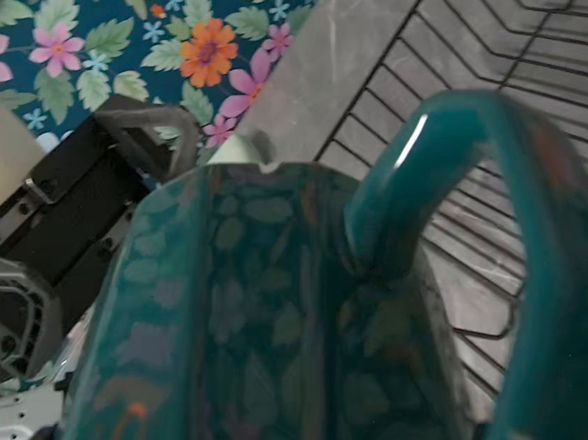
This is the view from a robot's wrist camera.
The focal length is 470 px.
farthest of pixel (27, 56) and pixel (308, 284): Pixel (27, 56).
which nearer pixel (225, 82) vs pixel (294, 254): Pixel (294, 254).
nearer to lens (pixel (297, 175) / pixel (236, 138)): Pixel (297, 175).
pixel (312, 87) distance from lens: 64.3 centimetres.
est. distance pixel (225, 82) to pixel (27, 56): 30.0 centimetres.
